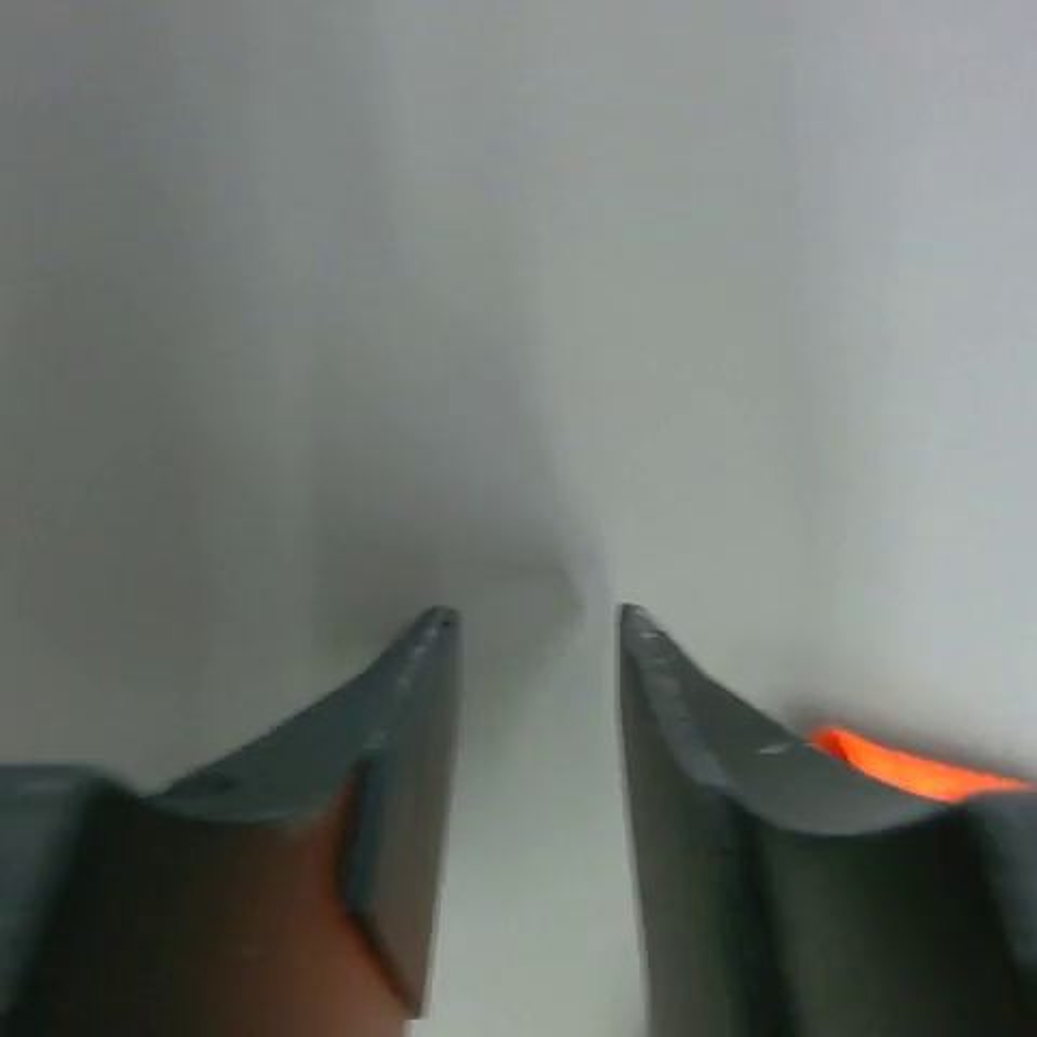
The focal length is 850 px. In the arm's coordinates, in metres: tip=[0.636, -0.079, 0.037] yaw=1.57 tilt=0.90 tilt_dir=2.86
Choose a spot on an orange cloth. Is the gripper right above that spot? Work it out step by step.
Orange cloth: at (934, 778)
Going straight down, the gripper lands at: (527, 625)
Offset right in the image ≈ 0.082 m
Offset up in the image ≈ -0.034 m
Image right, in the arm's axes = (cos(yaw), sin(yaw)) = (cos(1.57), sin(1.57)) = (0.001, 1.000)
Image up, in the arm's axes = (-sin(yaw), cos(yaw)) = (-1.000, 0.001)
Move = offset right × image right + offset up × image up = 0.082 × (0.001, 1.000) + (-0.034) × (-1.000, 0.001) = (0.034, 0.082) m
Target = tip + move = (0.636, -0.079) + (0.034, 0.082) = (0.670, 0.003) m
Length of the move = √(0.034² + 0.082²) = 0.089 m
Lined up (within 0.02 m)? 0.089 ≥ 0.02, so no
